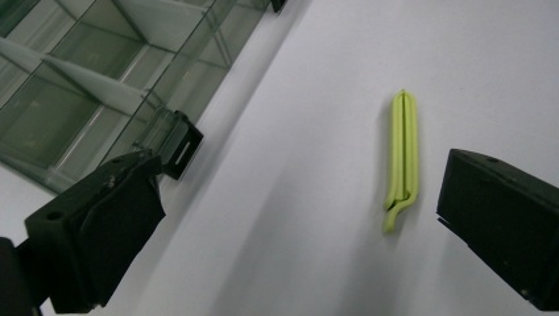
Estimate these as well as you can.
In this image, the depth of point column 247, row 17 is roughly 16.3 cm.
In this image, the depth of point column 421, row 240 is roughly 12.3 cm.
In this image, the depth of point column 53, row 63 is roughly 13.5 cm.
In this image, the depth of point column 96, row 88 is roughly 14.3 cm.
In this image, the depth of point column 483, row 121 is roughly 13.8 cm.
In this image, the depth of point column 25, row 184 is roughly 15.9 cm.
